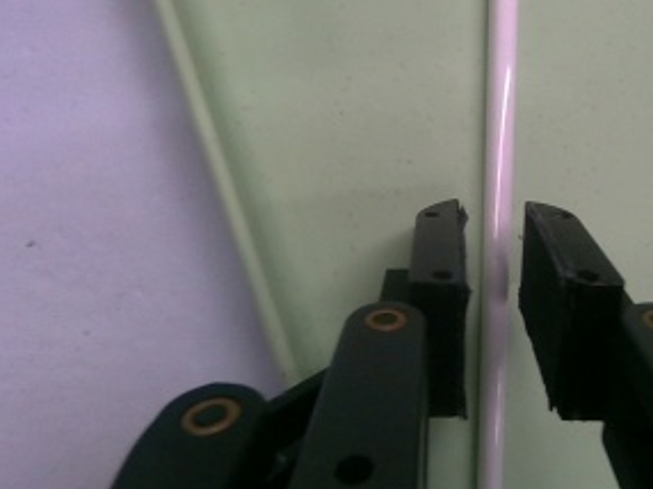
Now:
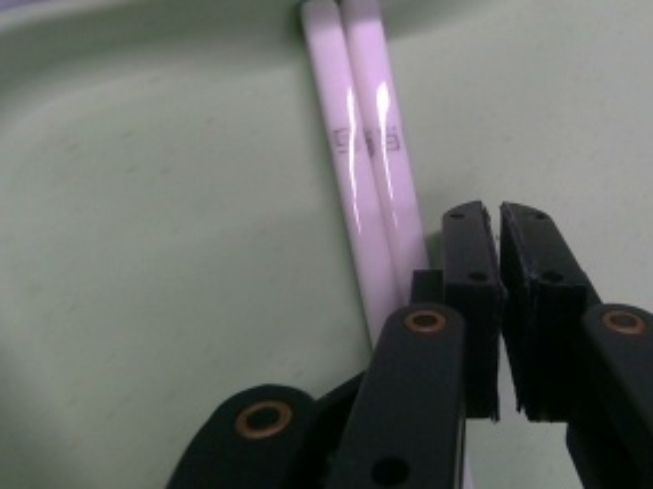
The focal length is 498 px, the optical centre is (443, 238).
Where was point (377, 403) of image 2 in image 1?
on the gripper
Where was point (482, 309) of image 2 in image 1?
on the gripper
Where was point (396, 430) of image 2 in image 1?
on the gripper
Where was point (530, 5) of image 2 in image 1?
out of view
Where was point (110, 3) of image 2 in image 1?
out of view
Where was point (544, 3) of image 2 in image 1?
out of view
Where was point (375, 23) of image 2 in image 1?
out of view
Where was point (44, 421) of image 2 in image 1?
out of view
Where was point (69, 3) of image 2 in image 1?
out of view
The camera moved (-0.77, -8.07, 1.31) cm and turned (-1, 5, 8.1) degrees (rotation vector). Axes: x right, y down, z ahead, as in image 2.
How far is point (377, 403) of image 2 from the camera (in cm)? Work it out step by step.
In image 1: it moves with the camera, so can't triangulate
Estimated depth ≈ 5.5 cm
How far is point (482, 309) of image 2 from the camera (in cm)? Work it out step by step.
In image 1: it moves with the camera, so can't triangulate
Estimated depth ≈ 7.5 cm
